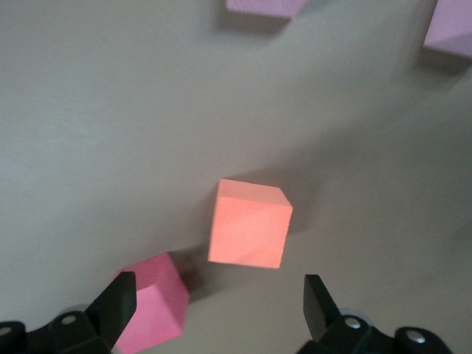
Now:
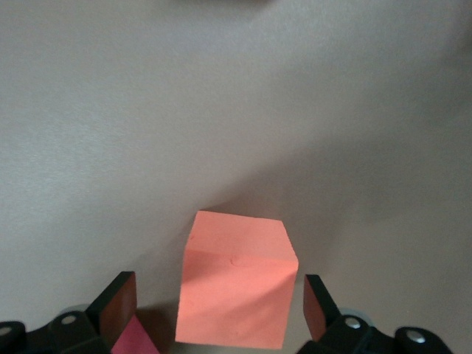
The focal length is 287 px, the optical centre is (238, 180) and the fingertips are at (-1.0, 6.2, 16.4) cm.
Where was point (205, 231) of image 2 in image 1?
[229, 189]
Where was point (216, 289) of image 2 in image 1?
[239, 224]
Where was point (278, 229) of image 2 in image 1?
[277, 191]
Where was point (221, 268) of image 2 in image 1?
[242, 210]
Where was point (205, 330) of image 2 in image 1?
[230, 253]
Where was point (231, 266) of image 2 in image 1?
[249, 209]
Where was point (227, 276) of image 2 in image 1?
[246, 215]
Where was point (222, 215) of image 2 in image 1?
[238, 182]
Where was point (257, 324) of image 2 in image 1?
[264, 250]
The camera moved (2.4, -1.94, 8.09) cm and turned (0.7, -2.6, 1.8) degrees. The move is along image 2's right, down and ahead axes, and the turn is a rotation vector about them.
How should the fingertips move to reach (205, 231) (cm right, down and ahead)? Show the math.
In image 1: (229, 189)
Lens distortion: small
With the camera's turn undone = (229, 189) rotated by (-0.7, 2.6, -1.8) degrees = (242, 193)
Parallax in y = 193 − 231 = -38 px
Pixels from centre = 193 − 180 = 13 px
Depth = (focal length × move down − pixels from centre × move ahead) ÷ parallax = (287 × (-1.94) − 13 × 8.09) ÷ (-38) = (-556.78 − 105.17) ÷ (-38) = -661.95 ÷ (-38) = 17.4 cm
Right of the camera = (x − centre x) × depth ÷ focal length = (205 − 238) × 17.4 ÷ 287 = -2.0 cm
Down from the camera = (y − centre y) × depth ÷ focal length = (231 − 180) × 17.4 ÷ 287 = 3.1 cm
From the fingertips = (right, down, depth) − fingertips = (-2.0, 3.1, 17.4) − (-1.0, 6.2, 16.4) = (-1.0, -3.1, 1.0) cm
Is that point where the fingertips would close? no
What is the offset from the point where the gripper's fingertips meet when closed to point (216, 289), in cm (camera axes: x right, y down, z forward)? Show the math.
In image 1: (239, 224)
Lens distortion: small
With the camera's turn undone = (239, 224) rotated by (-0.7, 2.6, -1.8) degrees = (253, 227)
Parallax in y = 227 − 289 = -62 px
Pixels from centre = 227 − 180 = 47 px
Depth = (focal length × move down − pixels from centre × move ahead) ÷ parallax = (287 × (-1.94) − 47 × 8.09) ÷ (-62) = (-556.78 − 380.23) ÷ (-62) = -937.01 ÷ (-62) = 15.1 cm
Right of the camera = (x − centre x) × depth ÷ focal length = (216 − 238) × 15.1 ÷ 287 = -1.2 cm
Down from the camera = (y − centre y) × depth ÷ focal length = (289 − 180) × 15.1 ÷ 287 = 5.7 cm
From the fingertips = (right, down, depth) − fingertips = (-1.2, 5.7, 15.1) − (-1.0, 6.2, 16.4) = (-0.2, -0.5, -1.3) cm
Is that point where the fingertips would close? yes
